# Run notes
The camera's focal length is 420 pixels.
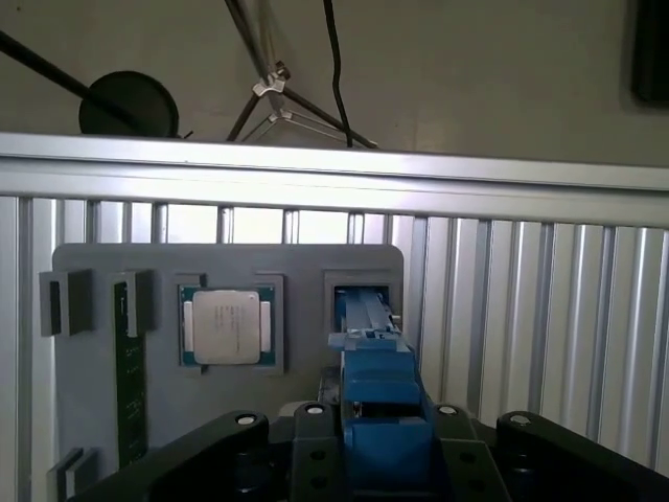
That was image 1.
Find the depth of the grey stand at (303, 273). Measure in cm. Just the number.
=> 24.2
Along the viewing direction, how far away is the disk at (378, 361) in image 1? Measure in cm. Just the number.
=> 12.7
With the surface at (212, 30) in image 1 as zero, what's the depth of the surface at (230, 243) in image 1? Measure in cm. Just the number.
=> -79.0
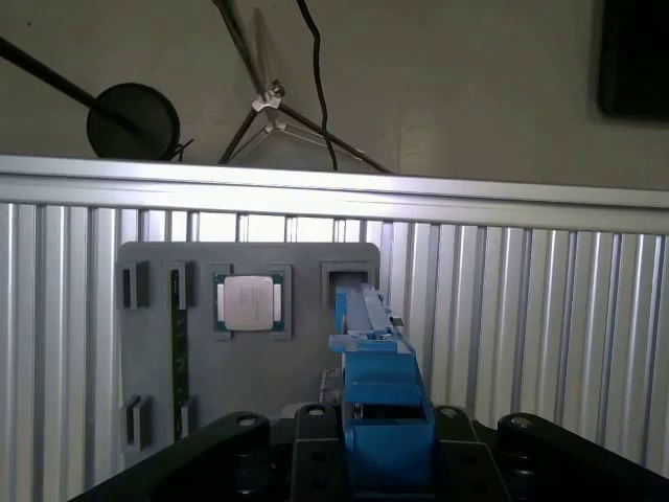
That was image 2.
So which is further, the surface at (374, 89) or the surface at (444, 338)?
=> surface at (374, 89)
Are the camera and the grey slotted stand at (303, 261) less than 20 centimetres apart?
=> No.
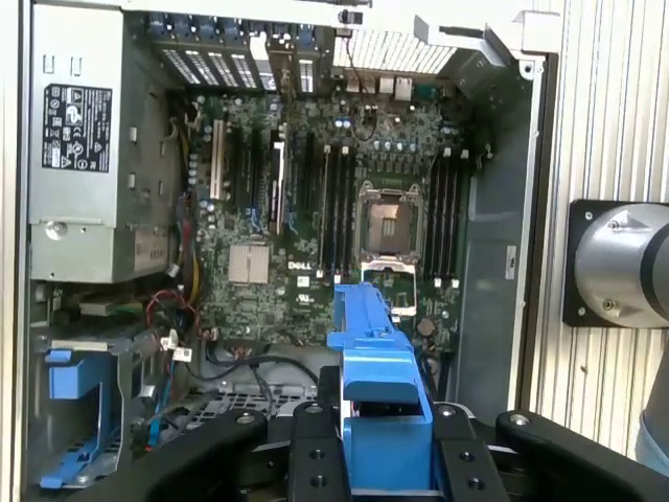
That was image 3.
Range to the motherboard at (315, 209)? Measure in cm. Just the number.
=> 48.0
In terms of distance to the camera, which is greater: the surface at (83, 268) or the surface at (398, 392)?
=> surface at (83, 268)
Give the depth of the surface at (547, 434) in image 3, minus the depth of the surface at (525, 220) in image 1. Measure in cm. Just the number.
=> -16.4
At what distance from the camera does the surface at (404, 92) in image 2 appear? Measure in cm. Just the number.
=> 117.0
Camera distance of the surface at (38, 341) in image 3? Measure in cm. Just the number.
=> 33.8
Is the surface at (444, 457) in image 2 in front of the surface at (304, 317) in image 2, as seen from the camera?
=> Yes.
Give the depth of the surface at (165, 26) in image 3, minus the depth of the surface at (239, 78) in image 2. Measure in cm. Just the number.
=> -79.6
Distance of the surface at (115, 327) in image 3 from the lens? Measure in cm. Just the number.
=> 38.9
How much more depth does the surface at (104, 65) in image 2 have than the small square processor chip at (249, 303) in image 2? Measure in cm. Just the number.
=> 79.3
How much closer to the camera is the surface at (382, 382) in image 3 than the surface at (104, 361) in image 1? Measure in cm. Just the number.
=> 13.2
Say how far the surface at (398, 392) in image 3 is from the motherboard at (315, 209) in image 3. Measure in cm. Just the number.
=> 38.4
